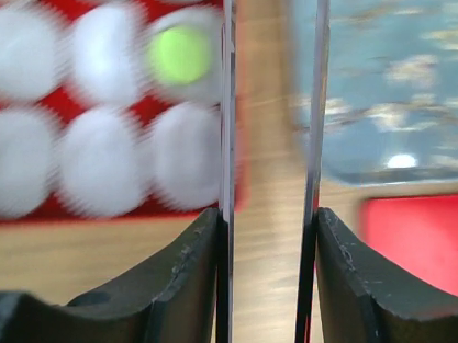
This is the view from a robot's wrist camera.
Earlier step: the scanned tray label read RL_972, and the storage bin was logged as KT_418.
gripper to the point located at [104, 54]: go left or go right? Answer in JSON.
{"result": "left"}
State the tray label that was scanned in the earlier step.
RL_972
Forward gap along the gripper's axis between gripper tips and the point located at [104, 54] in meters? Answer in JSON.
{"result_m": 0.20}
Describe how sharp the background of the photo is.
Blurry and out of focus
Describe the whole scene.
A black gripper with two thin, shiny fingers reaches over a light wooden surface. On the left is a red tray with rows of white rounded shapes, one of them holding something bright yellow-green. On the right are a pale blue-teal item with a rounded corner and a plain red item below it.
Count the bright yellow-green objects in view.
There is one bright yellow-green object.
